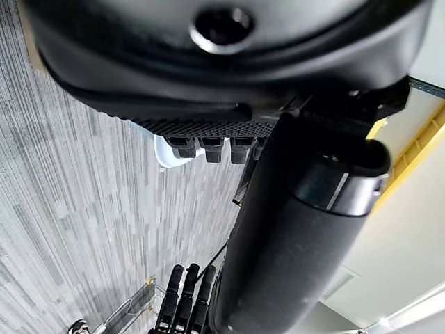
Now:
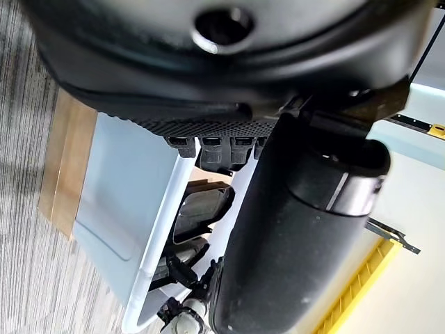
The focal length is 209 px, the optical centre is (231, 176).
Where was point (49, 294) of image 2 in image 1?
[88, 181]
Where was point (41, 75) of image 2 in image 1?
out of view
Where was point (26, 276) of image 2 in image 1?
[54, 159]
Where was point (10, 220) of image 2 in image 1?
[6, 87]
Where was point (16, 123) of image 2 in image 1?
out of view
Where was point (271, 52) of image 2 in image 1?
on the gripper
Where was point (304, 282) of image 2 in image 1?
on the gripper
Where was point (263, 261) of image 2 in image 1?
on the gripper
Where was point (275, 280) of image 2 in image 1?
on the gripper
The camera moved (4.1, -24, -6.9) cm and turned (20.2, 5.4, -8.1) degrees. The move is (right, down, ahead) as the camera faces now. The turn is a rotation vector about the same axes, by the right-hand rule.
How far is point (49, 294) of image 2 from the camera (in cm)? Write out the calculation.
Same point in image 1: (88, 181)
Lens distortion: small
Without the rotation = (88, 181) rotated by (-20.2, -5.4, 8.1) degrees = (42, 236)
Disparity in y = 236 - 294 = -58 px
Pixels from centre = 236 - 176 = 60 px
Depth = (focal length * move down - pixels from centre * move ahead) / disparity = (209 * (-24) - 60 * (-6.9)) / (-58) = (-5016 - (-414)) / (-58) = -4602 / (-58) = 79.3 cm
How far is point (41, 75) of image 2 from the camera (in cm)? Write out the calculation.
Same point in image 1: out of view, so can't triangulate
Depth ≈ 47.9 cm
